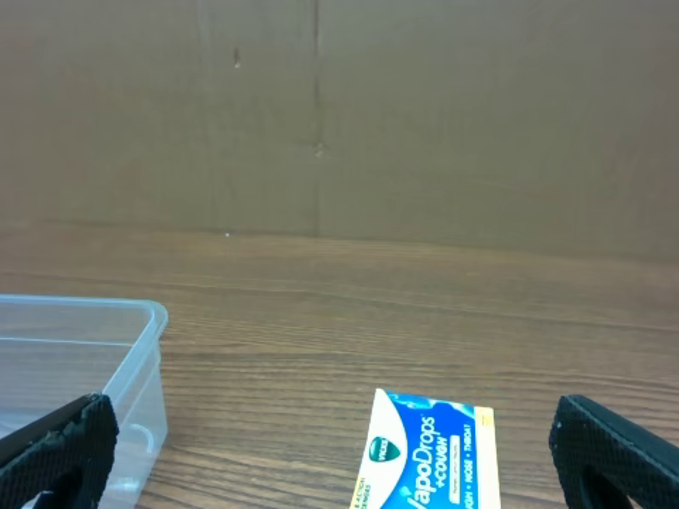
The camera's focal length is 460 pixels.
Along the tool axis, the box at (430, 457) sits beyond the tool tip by 12.8 centimeters.
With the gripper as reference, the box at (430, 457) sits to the right.
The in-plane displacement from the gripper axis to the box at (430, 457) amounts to 6.2 centimeters right and 15.5 centimeters down.
